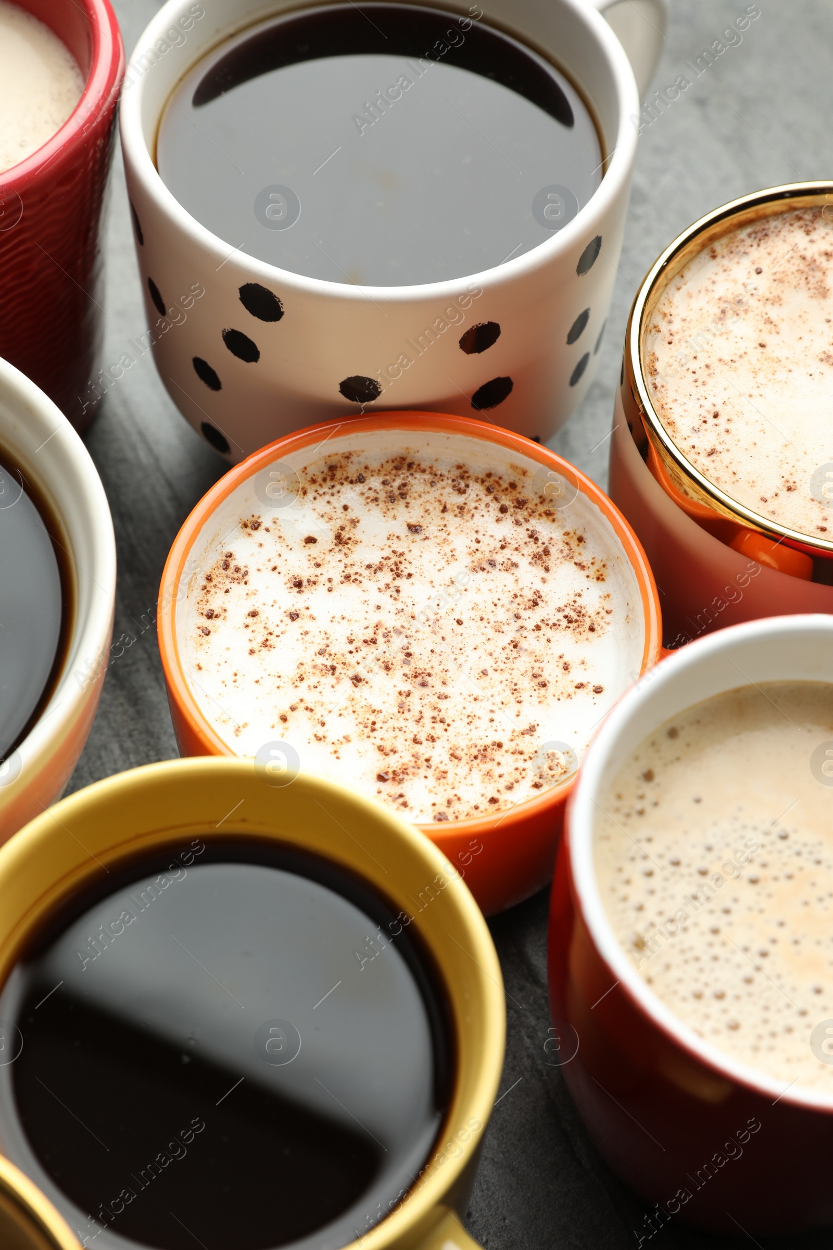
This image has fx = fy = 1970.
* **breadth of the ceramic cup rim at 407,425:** 3.5 inches
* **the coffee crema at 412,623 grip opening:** 3.3 inches
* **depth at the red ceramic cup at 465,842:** 13.2 inches
